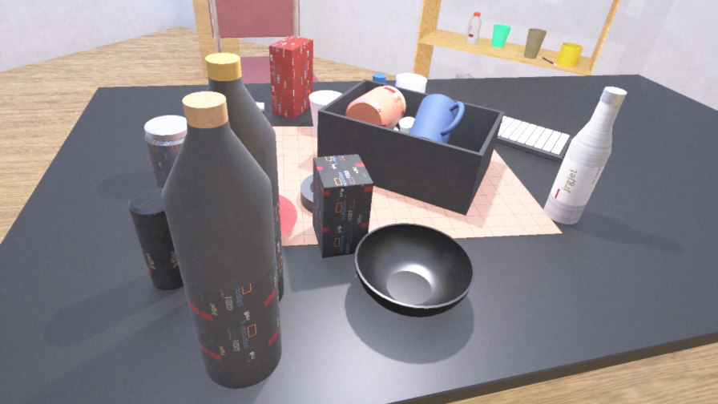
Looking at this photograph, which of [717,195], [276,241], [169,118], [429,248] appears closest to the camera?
[276,241]

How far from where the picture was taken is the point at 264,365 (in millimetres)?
451

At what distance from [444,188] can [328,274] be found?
261 millimetres

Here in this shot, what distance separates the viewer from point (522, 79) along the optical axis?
134.9cm

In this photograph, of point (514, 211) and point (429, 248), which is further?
point (514, 211)

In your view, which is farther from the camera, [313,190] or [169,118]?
[169,118]

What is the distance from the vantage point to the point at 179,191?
0.32 metres

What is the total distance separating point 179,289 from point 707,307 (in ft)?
2.42

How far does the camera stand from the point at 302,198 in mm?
716

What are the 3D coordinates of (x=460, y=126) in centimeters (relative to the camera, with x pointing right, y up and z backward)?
(20.7, 15.5, -85.9)

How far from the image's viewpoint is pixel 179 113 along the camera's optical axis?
984 mm

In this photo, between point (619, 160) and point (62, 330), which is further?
point (619, 160)

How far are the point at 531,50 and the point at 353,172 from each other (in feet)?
5.06

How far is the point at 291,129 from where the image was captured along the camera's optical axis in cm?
95.3

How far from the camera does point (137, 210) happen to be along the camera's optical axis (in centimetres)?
47.9

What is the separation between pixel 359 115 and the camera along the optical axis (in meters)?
0.78

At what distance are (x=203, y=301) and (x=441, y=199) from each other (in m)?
0.47

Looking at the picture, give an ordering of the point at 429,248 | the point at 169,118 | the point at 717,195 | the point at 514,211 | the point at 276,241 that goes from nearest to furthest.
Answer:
the point at 276,241 → the point at 429,248 → the point at 169,118 → the point at 514,211 → the point at 717,195

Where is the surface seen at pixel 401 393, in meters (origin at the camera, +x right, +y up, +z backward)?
(0.047, -0.211, -0.463)

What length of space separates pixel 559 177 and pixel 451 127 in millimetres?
202

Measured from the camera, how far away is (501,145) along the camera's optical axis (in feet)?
3.17

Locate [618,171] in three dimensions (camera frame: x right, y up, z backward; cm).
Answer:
(55.8, 6.6, -90.5)

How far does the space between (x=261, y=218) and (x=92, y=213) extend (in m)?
0.47
